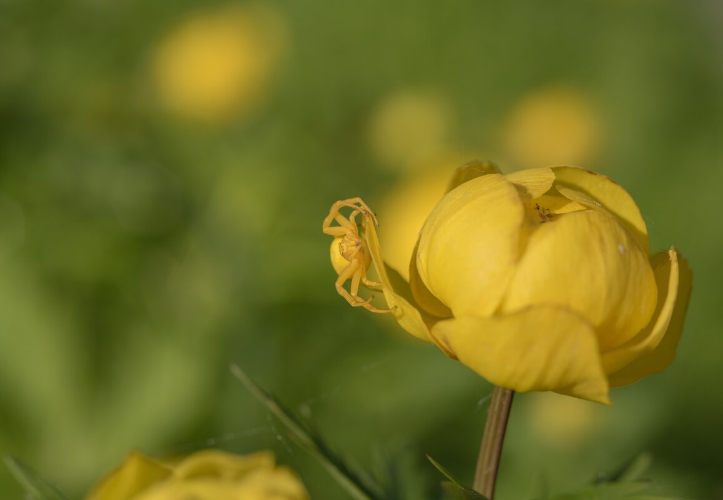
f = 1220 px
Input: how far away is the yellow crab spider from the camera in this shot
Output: 144 mm from the camera.
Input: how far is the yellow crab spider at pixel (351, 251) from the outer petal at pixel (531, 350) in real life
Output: About 28 mm, straight-line.
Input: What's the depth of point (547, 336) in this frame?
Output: Roughly 124 mm from the viewpoint.
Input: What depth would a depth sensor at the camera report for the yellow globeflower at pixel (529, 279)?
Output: That's 129 mm.
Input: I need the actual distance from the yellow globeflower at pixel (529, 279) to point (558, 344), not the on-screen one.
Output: I'd say 8 mm.
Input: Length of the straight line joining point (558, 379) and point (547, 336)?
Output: About 6 mm.
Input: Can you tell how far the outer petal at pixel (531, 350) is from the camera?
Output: About 126 mm.
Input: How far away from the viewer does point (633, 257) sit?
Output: I'd estimate 132 mm.
